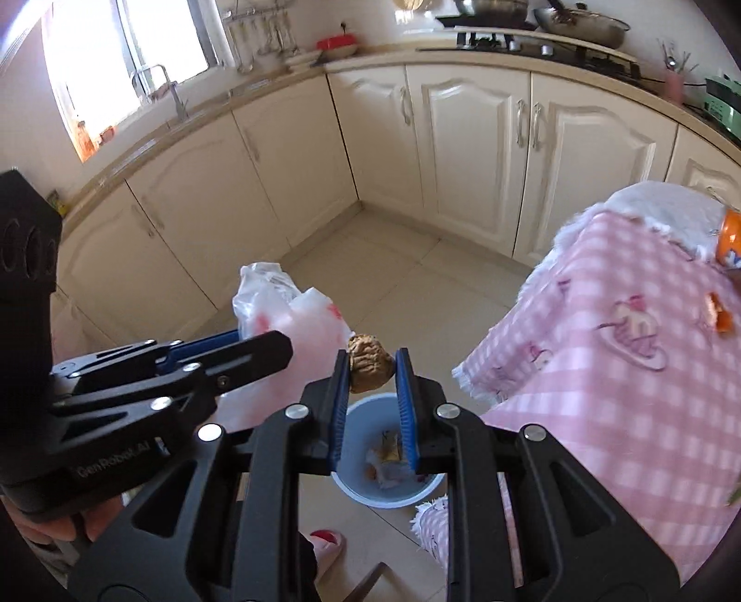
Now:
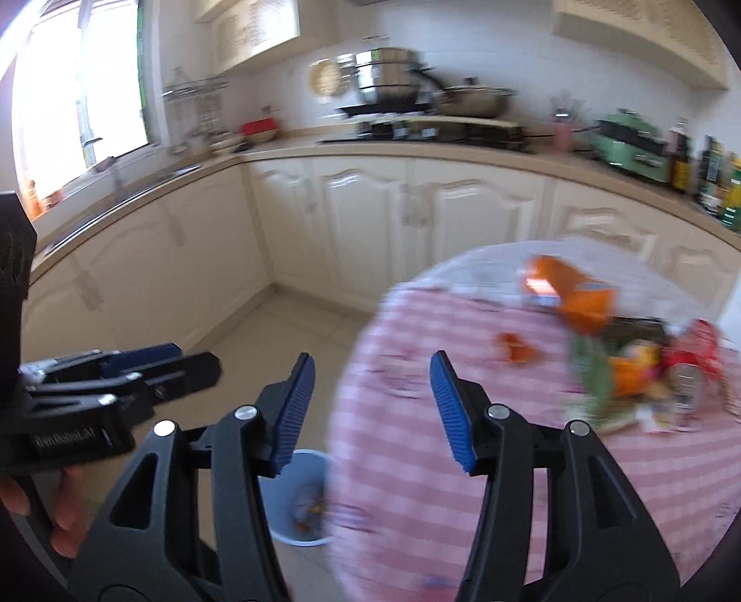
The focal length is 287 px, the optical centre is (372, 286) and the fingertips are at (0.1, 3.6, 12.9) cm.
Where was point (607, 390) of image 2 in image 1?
out of view
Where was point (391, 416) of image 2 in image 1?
[639, 397]
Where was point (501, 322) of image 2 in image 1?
[699, 277]
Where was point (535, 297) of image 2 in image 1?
[727, 254]
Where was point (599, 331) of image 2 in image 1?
out of view
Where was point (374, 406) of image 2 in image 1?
[619, 382]
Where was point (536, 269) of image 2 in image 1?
[726, 222]
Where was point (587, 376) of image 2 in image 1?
out of view
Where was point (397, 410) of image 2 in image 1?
[642, 389]
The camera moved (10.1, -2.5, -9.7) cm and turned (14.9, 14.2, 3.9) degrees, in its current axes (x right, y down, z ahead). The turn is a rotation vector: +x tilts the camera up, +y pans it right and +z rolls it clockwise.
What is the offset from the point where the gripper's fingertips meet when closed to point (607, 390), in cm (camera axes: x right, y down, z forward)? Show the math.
Match in image 1: out of view, so can't triangulate
Estimated depth ≈ 15.5 cm
Right of the camera ≈ 18.4 cm
Down from the camera ≈ 8.1 cm
Offset = (right, down, depth) - fingertips = (18.4, 8.1, 15.5) - (0.1, 3.6, 12.9) = (18.3, 4.5, 2.6) cm
Between the fingers? no
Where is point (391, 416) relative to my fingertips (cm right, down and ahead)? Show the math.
Match in image 1: (639, 397)
Lens distortion: too large to triangulate
Estimated depth ≈ 19.8 cm
Right of the camera ≈ 1.5 cm
Down from the camera ≈ 9.7 cm
Offset = (right, down, depth) - fingertips = (1.5, 9.7, 19.8) - (0.1, 3.6, 12.9) = (1.4, 6.1, 6.9) cm
Between the fingers? no
